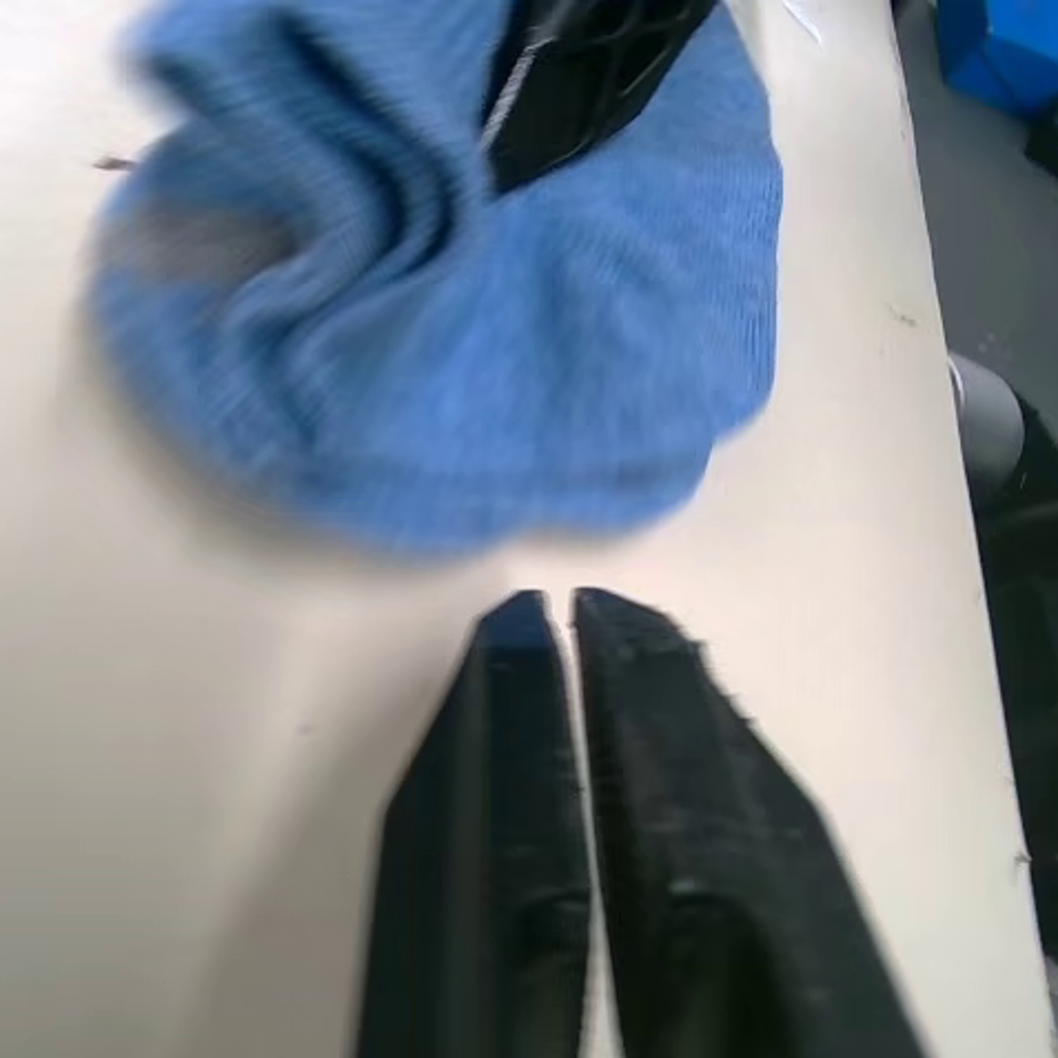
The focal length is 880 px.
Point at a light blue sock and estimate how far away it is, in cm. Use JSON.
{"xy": [429, 364], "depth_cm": 11.4}
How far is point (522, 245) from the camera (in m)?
0.137
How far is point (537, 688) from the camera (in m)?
0.075
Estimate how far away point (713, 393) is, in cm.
14.0
